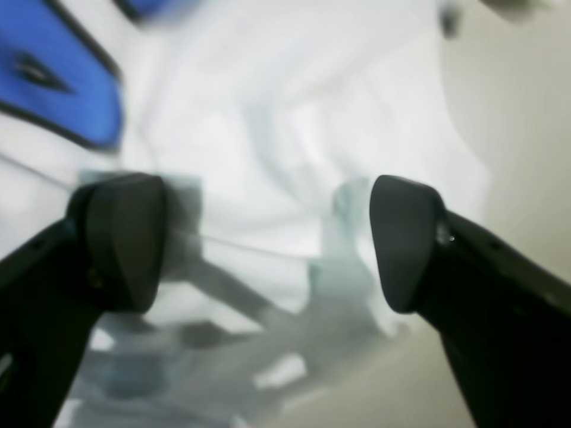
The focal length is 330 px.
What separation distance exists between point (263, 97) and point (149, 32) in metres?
0.04

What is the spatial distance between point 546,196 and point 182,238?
16.9 centimetres

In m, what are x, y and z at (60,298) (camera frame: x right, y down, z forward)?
(-0.046, 0.017, 0.067)

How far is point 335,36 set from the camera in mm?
114

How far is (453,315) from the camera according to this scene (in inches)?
2.78

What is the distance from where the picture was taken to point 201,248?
0.10m

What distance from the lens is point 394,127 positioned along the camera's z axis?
126 millimetres

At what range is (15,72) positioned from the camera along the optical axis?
3.94 inches

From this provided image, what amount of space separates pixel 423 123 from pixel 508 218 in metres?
0.07

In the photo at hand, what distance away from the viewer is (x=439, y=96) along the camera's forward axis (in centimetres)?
12.6

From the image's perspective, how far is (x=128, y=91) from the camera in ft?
0.36

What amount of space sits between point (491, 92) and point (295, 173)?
0.09 metres

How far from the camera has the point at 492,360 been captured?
0.06 metres

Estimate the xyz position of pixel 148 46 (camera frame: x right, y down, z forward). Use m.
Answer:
(-0.045, -0.055, 0.106)

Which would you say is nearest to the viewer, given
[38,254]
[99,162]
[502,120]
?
[38,254]

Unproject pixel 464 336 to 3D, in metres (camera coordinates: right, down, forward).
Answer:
(0.038, 0.026, 0.068)

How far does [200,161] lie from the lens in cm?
11.5

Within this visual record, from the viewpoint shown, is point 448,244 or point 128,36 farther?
point 128,36

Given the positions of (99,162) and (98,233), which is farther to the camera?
(99,162)

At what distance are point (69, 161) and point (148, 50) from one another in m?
0.04

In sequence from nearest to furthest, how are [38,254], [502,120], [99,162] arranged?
1. [38,254]
2. [99,162]
3. [502,120]

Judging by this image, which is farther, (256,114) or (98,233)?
(256,114)

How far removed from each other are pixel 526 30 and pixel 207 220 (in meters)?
0.14
